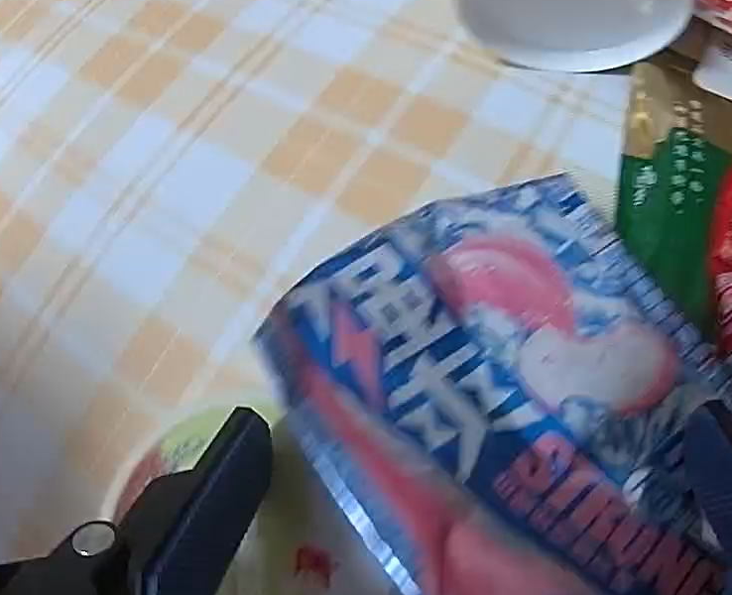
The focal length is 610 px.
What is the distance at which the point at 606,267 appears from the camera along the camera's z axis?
130 mm

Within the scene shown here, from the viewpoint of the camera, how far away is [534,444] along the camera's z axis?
0.115 m

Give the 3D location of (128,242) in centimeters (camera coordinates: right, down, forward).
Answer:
(-7.6, -1.6, 18.4)

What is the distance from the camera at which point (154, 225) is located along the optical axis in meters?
0.185

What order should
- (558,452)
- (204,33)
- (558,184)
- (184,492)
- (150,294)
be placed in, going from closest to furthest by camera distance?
(184,492), (558,452), (558,184), (150,294), (204,33)

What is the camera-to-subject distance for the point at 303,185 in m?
0.183

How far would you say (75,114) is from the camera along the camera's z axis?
0.693 ft

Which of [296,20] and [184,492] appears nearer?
[184,492]

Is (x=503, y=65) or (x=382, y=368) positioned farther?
(x=503, y=65)

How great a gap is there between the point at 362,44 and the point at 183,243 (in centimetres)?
9.3

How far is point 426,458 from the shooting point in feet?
0.382

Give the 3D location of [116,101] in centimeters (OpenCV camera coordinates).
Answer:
(-9.7, -7.1, 21.0)

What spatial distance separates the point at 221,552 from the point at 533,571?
56mm

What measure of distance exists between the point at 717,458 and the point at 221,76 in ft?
0.638

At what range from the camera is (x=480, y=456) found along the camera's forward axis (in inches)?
4.55

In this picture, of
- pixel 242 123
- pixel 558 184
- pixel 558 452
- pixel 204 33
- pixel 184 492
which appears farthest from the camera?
pixel 204 33

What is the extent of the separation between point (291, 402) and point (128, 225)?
0.097 metres

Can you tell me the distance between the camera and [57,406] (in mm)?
166

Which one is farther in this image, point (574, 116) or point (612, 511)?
point (574, 116)

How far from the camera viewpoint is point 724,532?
8.4 centimetres

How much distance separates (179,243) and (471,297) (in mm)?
95

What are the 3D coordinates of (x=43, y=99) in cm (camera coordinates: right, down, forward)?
(-13.7, -7.7, 21.8)

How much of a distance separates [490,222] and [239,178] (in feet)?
0.283
